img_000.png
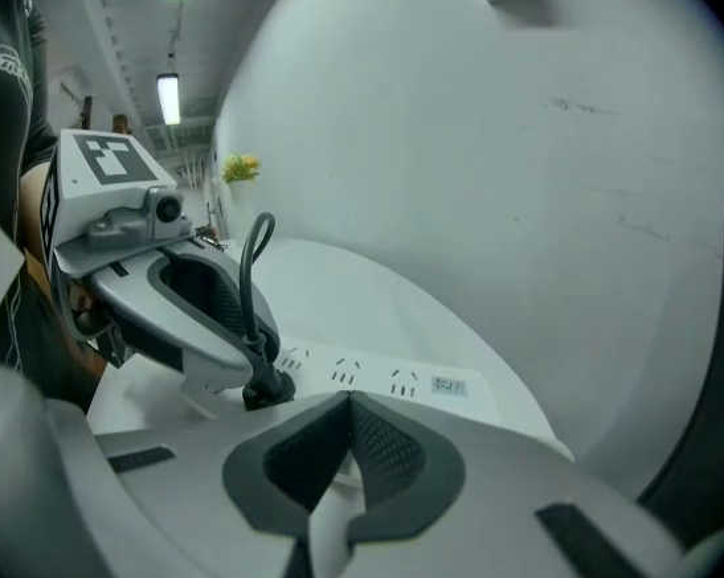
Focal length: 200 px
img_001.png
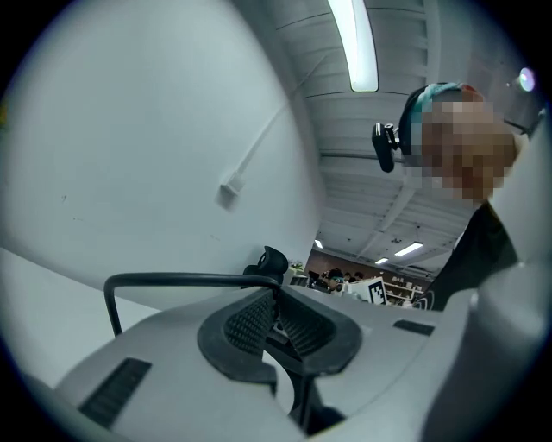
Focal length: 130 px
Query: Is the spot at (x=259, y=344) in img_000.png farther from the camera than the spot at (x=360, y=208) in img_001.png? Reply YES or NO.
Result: NO
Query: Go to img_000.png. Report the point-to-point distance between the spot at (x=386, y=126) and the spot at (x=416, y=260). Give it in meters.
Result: 0.320
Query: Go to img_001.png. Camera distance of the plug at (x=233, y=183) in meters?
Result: 0.580
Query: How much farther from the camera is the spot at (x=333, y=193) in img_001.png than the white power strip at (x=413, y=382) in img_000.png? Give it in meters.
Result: 2.297
